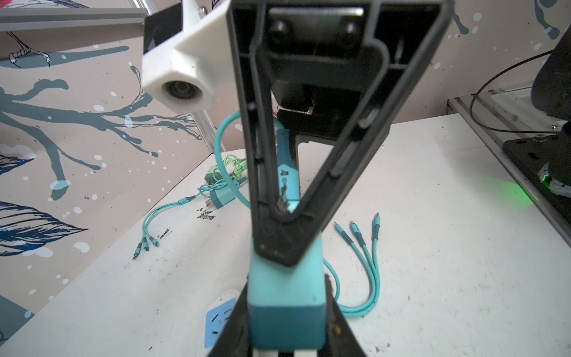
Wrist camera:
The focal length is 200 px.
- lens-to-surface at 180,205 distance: 492 millimeters
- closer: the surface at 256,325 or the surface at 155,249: the surface at 256,325
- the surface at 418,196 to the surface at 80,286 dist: 598 millimeters
